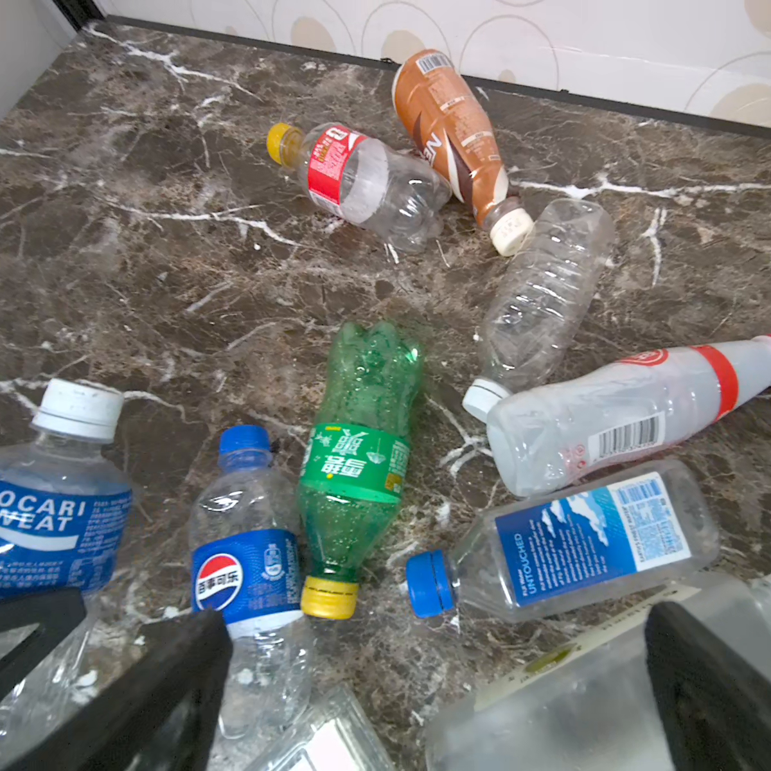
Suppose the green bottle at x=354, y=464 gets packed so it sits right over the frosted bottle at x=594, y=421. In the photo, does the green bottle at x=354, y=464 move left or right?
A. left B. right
B.
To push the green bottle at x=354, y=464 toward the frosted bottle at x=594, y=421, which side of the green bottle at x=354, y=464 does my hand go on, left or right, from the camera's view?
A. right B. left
B.
